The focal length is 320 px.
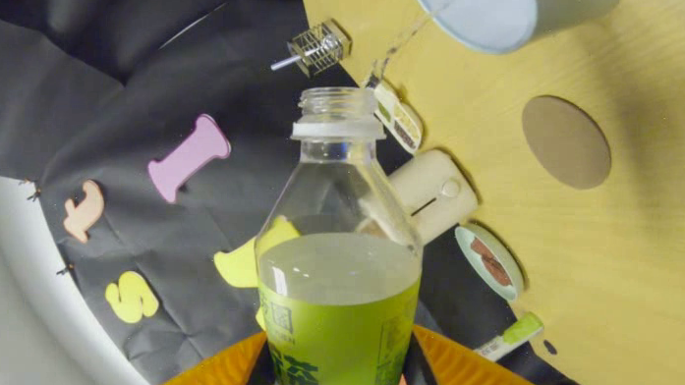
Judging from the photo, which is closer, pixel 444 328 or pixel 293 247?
pixel 293 247

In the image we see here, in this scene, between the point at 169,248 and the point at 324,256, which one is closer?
the point at 324,256

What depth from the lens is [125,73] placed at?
2.623 ft

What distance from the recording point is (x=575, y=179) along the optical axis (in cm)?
24.5

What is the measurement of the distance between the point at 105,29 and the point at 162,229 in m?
0.75

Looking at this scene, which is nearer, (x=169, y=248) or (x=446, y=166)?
(x=446, y=166)

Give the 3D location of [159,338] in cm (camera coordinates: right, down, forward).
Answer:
(-65.4, 60.1, 87.7)

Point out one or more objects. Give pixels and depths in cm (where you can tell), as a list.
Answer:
- juice bottle [338, 300]: 8.8 cm
- wooden worktop [677, 280]

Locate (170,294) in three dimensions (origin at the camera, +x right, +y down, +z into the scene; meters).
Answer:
(-0.559, 0.380, 0.871)

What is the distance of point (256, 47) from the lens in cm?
79.0

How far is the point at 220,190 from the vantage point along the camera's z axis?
0.84 meters

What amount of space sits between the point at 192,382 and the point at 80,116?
1.21 meters

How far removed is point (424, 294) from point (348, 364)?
76.5cm

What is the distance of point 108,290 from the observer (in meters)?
0.87

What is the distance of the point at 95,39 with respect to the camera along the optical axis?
60.0cm

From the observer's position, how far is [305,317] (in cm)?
9.0

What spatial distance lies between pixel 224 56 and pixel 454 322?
109.7 centimetres

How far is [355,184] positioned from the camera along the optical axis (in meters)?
0.10
